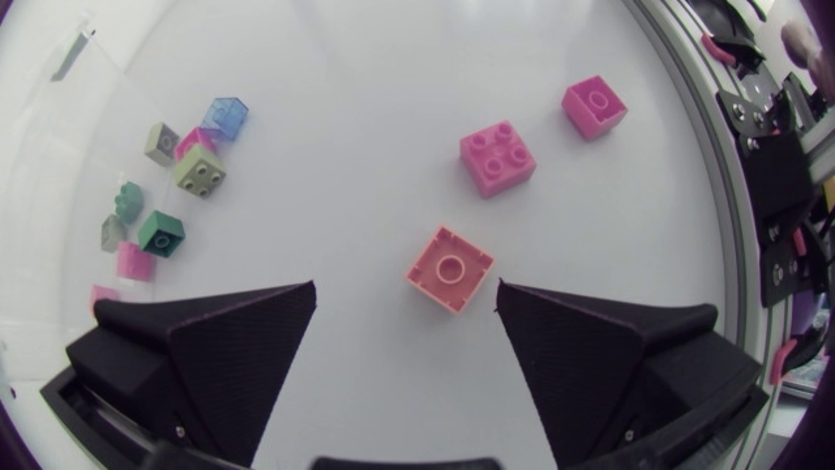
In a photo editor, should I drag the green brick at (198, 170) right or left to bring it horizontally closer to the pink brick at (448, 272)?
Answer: right
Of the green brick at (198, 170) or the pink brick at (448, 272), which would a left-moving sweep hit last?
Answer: the green brick
